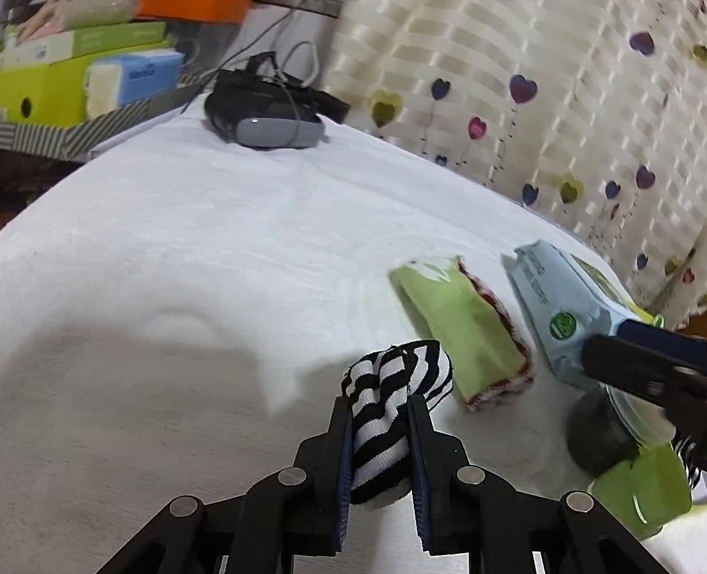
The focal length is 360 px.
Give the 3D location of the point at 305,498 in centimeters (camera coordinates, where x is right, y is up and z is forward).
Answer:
(-1.2, -4.8, 7.1)

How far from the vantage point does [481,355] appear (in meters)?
0.193

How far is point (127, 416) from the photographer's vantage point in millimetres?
126

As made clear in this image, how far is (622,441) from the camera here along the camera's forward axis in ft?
0.518

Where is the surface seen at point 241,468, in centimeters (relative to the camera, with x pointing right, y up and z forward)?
(-4.8, -7.4, 12.9)

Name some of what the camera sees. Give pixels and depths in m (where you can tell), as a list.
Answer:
- clear lid (647, 418)
- green lidded container (645, 489): 0.119 m
- black-and-white striped sock (396, 367): 0.126 m
- cluttered shelf (58, 77)
- white tablecloth (145, 326): 0.163 m

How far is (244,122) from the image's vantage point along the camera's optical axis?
33.6cm

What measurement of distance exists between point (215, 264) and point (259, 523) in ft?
0.592

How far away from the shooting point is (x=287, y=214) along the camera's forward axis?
0.283 metres

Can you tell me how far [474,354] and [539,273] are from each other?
151 millimetres

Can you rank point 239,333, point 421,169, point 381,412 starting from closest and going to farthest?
point 381,412 < point 239,333 < point 421,169

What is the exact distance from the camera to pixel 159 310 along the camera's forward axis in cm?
17.3

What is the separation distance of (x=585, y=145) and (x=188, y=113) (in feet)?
2.561

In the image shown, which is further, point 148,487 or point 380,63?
point 380,63

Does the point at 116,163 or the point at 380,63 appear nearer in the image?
the point at 116,163

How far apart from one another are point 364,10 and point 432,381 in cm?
59.1

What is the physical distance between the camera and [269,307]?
0.204m

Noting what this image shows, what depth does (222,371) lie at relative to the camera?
0.531 ft
